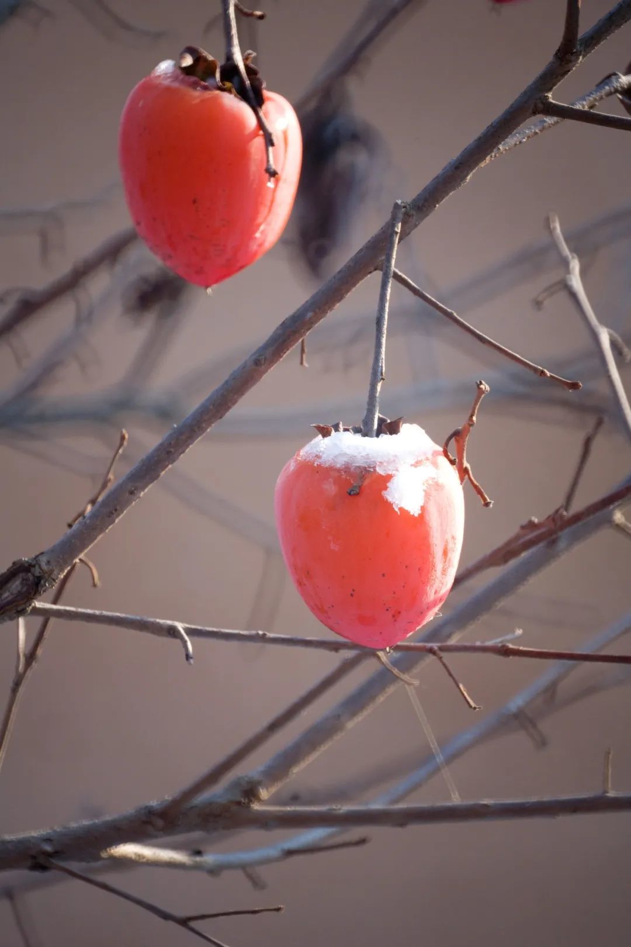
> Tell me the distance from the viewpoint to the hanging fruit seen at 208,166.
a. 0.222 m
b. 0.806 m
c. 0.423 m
c.
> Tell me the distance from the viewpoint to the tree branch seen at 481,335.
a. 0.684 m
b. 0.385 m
b.
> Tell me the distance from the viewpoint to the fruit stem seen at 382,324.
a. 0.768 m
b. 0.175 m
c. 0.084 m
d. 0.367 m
d.
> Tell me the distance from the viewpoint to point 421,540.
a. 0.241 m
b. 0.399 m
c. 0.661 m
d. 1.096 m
b.
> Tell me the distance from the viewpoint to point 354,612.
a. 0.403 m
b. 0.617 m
a.
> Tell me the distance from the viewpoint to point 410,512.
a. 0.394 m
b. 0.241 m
a.
